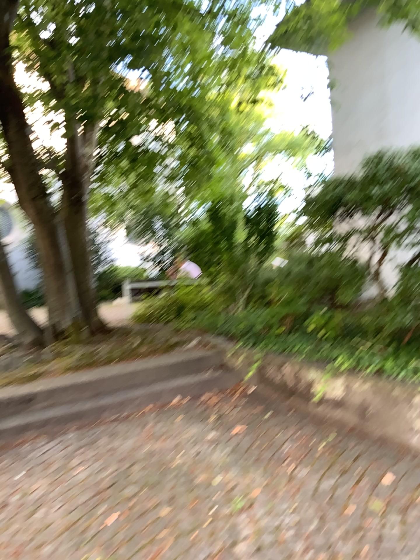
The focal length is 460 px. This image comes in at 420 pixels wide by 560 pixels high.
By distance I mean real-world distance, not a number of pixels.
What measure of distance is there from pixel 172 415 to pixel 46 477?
1.07 m

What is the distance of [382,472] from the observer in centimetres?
246

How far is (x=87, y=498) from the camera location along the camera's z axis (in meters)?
2.49

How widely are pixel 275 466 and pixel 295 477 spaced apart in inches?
6.5

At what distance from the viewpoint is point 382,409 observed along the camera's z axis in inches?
124

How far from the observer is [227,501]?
232 centimetres

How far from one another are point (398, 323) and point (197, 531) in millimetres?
1992

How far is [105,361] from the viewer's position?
4.60 m

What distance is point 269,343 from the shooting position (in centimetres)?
432

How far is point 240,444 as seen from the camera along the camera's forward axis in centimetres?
296

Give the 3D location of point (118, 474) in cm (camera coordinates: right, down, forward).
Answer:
(-53, 118, 273)

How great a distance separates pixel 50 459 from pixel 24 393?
1.00 meters

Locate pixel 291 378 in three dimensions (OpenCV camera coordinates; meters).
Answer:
(0.73, 0.94, 4.16)

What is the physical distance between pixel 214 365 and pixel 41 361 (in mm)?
1734

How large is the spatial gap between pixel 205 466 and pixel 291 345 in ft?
5.48

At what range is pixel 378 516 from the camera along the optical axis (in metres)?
2.08

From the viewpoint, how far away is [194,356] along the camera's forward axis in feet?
15.2

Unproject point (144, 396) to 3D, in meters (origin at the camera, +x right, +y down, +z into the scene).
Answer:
(-0.56, 1.05, 4.01)
